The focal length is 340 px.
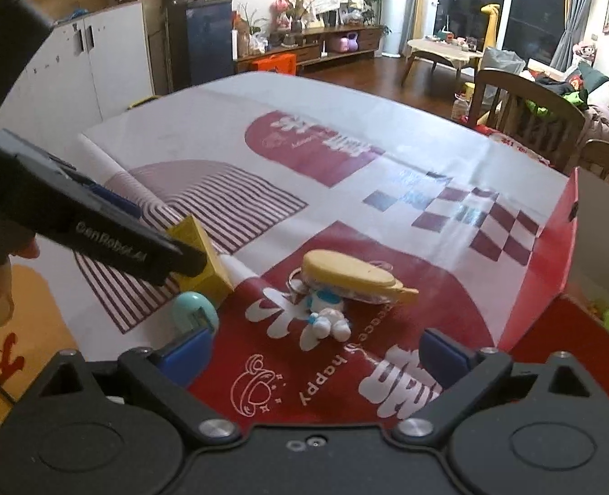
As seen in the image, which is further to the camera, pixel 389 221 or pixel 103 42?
pixel 103 42

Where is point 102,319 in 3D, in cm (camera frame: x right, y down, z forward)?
(-16.6, 5.8, 23.7)

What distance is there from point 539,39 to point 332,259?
4759mm

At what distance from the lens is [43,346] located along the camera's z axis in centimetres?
21.1

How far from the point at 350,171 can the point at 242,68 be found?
2.528 m

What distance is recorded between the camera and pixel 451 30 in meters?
3.592

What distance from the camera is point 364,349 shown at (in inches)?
8.81

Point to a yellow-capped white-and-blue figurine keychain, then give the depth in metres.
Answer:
[340, 290], 0.238 metres

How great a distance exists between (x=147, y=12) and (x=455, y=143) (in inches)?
97.66

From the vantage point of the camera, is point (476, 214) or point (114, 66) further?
point (114, 66)

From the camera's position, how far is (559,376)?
0.068m

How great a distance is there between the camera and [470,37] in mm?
3270

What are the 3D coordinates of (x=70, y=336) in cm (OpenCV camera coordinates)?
(-19.3, 7.1, 22.2)

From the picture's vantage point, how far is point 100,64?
1.548 metres

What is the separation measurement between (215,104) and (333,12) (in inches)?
140.68

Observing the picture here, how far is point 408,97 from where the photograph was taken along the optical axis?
2838mm

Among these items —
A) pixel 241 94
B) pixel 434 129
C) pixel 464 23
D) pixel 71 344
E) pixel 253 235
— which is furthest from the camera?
pixel 464 23

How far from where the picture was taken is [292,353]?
0.716 feet
